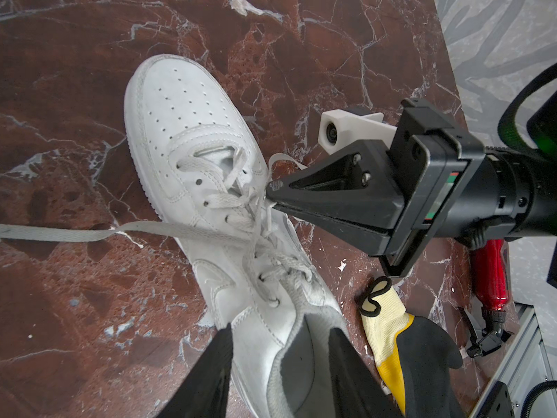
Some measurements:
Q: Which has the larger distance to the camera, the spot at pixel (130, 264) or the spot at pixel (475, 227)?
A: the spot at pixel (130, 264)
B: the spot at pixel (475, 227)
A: A
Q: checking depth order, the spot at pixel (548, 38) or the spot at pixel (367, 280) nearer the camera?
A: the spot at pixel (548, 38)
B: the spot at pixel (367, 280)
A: B
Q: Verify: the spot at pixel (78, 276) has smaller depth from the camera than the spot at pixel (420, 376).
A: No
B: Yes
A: B
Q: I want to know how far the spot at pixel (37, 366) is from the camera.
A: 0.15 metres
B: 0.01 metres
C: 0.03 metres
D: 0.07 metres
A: A
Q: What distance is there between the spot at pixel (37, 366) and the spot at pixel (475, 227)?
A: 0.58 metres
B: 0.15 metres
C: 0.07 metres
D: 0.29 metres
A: D
